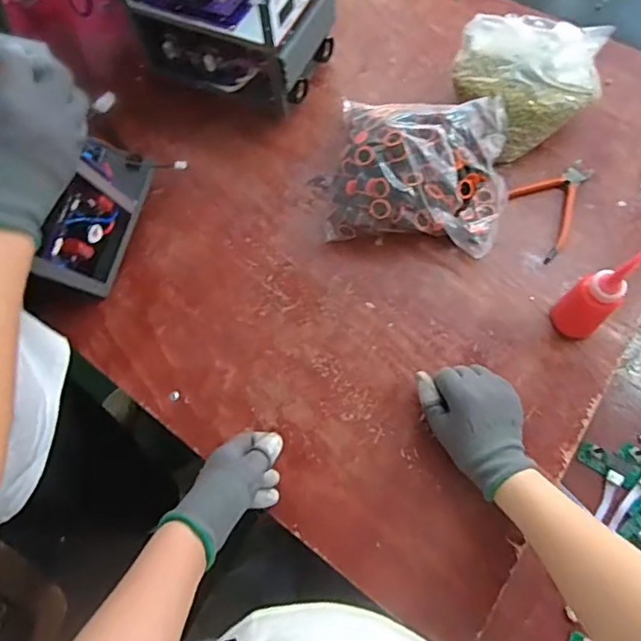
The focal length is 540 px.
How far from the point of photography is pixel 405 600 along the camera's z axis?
1.733 feet

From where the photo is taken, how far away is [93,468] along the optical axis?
52.60 inches

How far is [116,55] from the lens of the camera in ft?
2.65

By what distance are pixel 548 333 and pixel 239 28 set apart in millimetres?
510

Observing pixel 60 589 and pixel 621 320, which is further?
pixel 60 589

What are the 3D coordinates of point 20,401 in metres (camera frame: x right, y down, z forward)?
(-0.301, 0.078, 0.542)

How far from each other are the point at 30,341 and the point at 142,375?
0.12 m

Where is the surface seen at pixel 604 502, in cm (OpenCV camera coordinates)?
(31.3, 19.6, 62.9)

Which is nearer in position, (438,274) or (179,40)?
(438,274)

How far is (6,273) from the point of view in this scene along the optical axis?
35.0 cm

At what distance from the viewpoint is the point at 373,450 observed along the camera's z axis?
0.57m

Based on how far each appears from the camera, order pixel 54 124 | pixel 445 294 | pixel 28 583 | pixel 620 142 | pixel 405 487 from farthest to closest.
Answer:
pixel 28 583
pixel 620 142
pixel 445 294
pixel 405 487
pixel 54 124

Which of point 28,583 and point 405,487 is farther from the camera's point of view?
point 28,583

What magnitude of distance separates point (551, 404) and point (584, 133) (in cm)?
37.2

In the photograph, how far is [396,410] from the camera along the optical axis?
58.6 cm

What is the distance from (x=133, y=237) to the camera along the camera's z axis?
0.67 meters

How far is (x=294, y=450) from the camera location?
1.899 feet

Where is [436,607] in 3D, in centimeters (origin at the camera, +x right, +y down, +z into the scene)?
(10.4, 25.5, 52.1)

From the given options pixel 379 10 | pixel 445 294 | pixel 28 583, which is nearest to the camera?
pixel 445 294

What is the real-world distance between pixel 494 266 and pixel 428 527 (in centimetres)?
29.4

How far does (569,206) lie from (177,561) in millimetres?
573

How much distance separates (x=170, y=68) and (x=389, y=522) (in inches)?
25.79

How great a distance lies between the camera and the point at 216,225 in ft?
2.19
